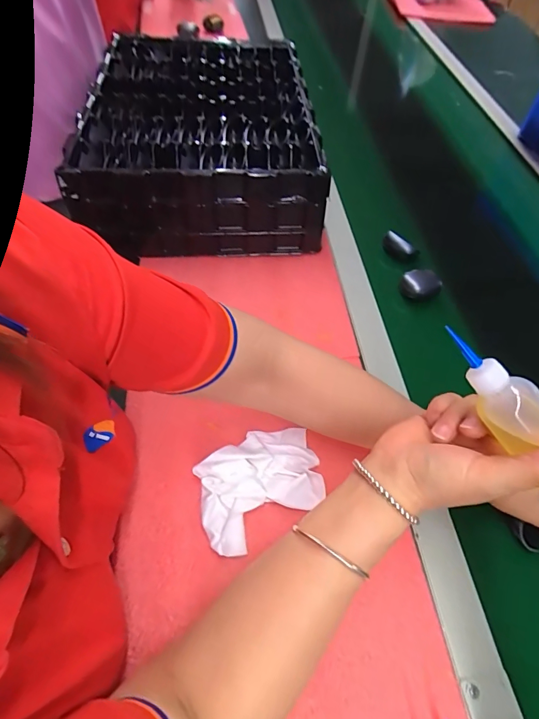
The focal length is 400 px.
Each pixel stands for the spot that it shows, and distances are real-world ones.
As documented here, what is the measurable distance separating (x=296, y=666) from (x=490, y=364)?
0.711 feet

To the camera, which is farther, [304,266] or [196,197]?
[304,266]

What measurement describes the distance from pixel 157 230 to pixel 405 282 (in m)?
0.337

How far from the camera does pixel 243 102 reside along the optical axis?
1.815ft

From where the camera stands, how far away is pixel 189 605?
1.086ft

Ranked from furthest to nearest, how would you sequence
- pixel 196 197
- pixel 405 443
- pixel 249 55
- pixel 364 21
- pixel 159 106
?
pixel 364 21 > pixel 249 55 > pixel 159 106 > pixel 196 197 > pixel 405 443

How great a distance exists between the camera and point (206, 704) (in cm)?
23.6

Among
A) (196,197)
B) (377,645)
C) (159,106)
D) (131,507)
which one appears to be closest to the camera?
(377,645)

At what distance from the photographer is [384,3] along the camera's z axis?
887 millimetres

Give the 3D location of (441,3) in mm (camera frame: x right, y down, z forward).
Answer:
(420, -868, 972)

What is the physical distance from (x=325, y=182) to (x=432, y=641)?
1.528 feet

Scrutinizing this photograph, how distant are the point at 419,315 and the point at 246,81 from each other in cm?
42.6

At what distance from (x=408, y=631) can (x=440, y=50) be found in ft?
3.440

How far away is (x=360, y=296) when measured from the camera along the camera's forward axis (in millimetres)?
536

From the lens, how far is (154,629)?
320mm

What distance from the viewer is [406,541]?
36.8cm

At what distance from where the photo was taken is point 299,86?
22.41 inches

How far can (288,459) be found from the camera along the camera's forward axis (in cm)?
39.6

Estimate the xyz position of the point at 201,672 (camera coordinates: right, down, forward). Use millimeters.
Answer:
(-43, 197, 251)

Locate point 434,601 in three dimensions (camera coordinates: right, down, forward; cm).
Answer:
(14.4, 21.2, 34.8)

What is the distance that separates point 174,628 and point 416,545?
0.739 ft

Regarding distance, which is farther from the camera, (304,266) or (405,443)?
(304,266)

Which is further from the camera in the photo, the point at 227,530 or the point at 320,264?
the point at 320,264
